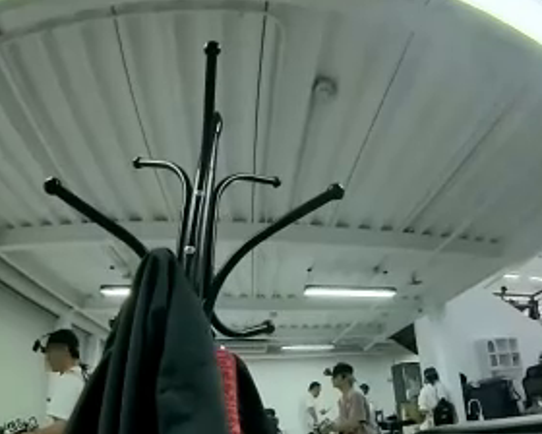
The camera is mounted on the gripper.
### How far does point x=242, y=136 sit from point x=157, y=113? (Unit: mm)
559 millimeters

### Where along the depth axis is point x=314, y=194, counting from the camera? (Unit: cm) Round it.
253 centimeters

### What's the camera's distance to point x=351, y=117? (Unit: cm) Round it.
191 centimeters

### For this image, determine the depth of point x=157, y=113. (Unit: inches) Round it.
75 inches

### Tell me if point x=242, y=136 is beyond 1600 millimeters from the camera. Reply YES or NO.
YES

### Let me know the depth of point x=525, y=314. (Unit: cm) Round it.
340 centimeters

